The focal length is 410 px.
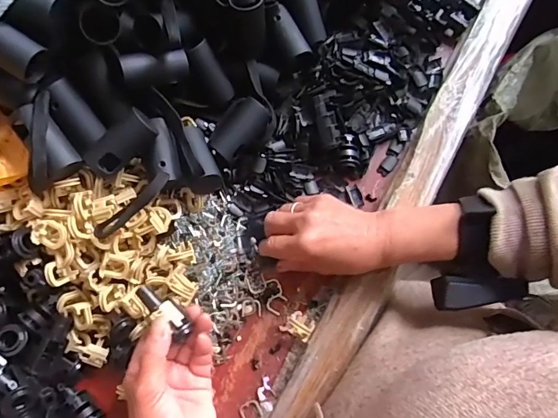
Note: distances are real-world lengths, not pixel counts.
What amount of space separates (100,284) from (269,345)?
16.7cm

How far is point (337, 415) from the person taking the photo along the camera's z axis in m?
0.321

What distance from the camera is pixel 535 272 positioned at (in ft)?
1.106

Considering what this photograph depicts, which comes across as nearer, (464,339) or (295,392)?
(464,339)

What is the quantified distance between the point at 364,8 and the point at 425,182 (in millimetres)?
207

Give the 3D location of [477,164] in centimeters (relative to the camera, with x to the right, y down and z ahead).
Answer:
(21.2, -4.7, 45.4)

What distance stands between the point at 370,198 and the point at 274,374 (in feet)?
0.647

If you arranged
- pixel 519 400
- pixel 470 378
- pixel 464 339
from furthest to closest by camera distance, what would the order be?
1. pixel 464 339
2. pixel 470 378
3. pixel 519 400

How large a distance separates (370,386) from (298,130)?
24.0 cm

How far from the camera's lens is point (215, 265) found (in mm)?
398

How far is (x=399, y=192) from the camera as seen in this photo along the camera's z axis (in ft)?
1.379

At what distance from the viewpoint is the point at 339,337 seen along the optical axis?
0.383m

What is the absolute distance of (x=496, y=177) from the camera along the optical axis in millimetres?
452

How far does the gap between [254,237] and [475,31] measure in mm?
333

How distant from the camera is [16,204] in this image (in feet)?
1.148

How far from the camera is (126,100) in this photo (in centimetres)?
37.0

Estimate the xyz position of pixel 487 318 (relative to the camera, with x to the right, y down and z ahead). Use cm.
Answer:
(17.8, 9.4, 36.3)

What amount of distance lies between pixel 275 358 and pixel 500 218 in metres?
0.228

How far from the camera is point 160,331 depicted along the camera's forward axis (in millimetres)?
301

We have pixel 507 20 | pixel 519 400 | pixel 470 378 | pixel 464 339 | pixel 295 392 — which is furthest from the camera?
pixel 507 20

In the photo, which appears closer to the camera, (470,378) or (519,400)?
(519,400)

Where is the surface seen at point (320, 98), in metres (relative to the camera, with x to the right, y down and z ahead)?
(0.041, -0.109, 0.410)

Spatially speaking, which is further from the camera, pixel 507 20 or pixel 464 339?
pixel 507 20
